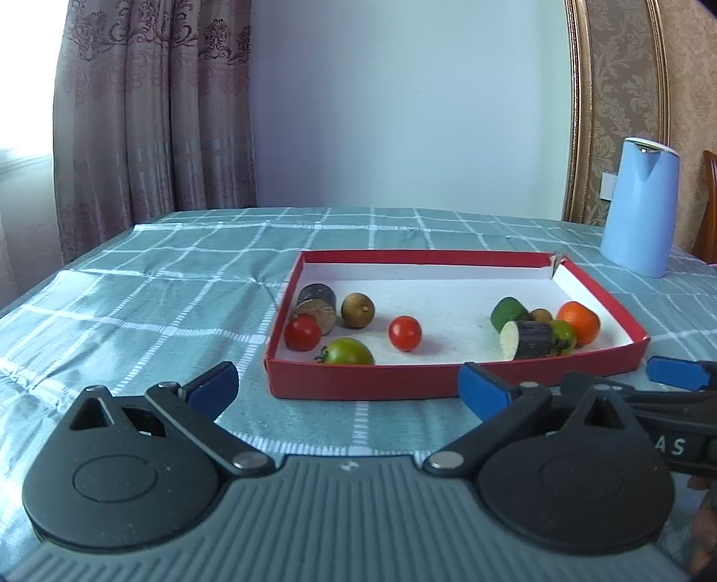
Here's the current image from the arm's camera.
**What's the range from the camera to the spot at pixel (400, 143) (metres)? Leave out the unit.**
1.124

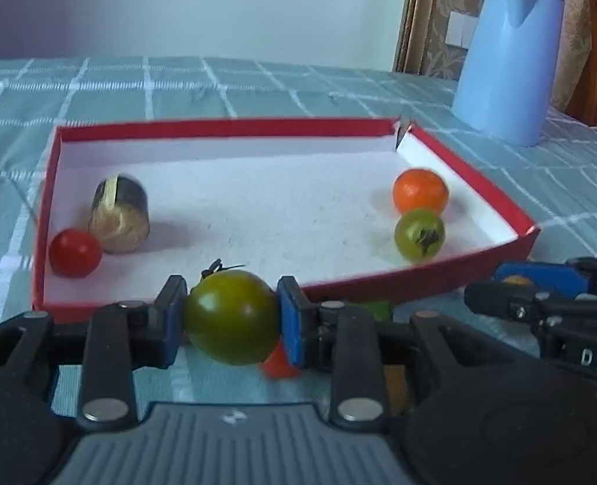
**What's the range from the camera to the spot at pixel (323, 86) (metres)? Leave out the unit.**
0.595

